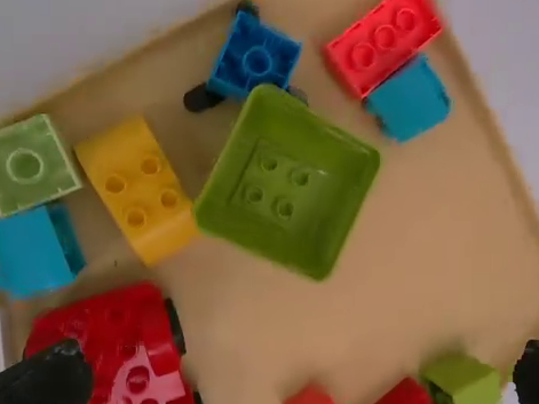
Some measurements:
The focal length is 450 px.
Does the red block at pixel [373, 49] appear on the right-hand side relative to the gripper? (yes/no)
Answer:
yes
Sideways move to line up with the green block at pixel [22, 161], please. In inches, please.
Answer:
Laterally, the green block at pixel [22, 161] lies away from the gripper tips by 4.5 in left.
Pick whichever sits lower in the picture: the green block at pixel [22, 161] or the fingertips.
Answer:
The fingertips are lower in the picture.
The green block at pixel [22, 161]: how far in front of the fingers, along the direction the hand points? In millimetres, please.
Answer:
Only counting the approach direction, the green block at pixel [22, 161] is forward of the fingertip plane by 100 mm.
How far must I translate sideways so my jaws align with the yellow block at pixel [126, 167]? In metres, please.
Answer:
With respect to the gripper tips, the lateral displacement of the yellow block at pixel [126, 167] is 0.074 m left.
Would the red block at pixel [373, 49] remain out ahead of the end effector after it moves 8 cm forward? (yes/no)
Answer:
yes
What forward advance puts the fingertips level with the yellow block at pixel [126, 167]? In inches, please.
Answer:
Looking down the gripper's axis, the fingertips are behind the yellow block at pixel [126, 167] by 4.3 in.
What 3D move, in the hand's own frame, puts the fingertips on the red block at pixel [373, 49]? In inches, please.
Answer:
In the end effector's own frame, reaching the red block at pixel [373, 49] takes a move of 1.5 in right, 1.7 in up and 6.8 in forward.
